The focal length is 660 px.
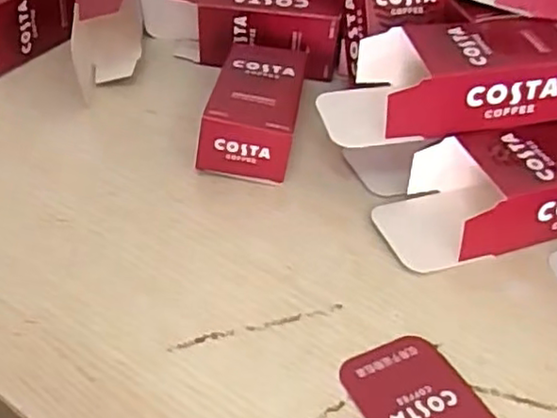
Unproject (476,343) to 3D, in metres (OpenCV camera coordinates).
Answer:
(0.098, 0.067, 0.340)

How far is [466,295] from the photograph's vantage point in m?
0.36

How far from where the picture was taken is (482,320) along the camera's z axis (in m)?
0.35

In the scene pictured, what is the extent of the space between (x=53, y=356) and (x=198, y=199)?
13.5cm

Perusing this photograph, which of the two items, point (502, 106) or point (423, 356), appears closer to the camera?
point (423, 356)

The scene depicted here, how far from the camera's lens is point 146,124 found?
46.8cm

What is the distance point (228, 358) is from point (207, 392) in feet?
0.07

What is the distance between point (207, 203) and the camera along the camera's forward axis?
407mm

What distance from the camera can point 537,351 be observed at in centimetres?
34.1

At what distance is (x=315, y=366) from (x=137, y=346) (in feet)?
0.29

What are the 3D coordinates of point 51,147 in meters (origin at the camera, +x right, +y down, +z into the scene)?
(-0.155, -0.042, 0.442)

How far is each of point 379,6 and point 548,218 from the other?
18.3 centimetres

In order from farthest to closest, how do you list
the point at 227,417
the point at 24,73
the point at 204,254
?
the point at 24,73 > the point at 204,254 > the point at 227,417

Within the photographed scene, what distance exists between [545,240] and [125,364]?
0.25m

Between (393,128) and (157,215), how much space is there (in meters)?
0.15

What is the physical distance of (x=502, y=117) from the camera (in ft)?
1.35

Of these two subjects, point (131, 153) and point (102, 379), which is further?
point (131, 153)

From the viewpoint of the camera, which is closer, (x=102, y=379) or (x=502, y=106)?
(x=102, y=379)

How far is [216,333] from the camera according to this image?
0.33m

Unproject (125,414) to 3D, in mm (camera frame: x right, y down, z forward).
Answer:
(-69, 92, 297)

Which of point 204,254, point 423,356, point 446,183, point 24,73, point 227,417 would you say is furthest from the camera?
point 24,73

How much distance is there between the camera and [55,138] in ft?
1.48

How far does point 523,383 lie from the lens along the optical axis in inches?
12.84
